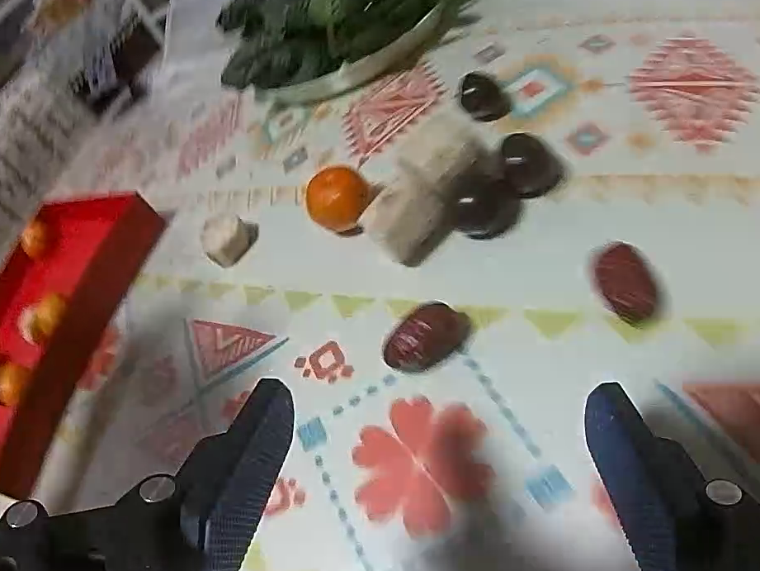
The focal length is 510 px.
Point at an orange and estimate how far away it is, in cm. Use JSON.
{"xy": [337, 192], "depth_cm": 23.6}
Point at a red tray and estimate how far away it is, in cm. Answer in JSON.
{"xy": [98, 252], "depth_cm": 28.1}
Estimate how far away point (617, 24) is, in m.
0.29
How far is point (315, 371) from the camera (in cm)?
21.0
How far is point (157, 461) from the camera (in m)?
0.21
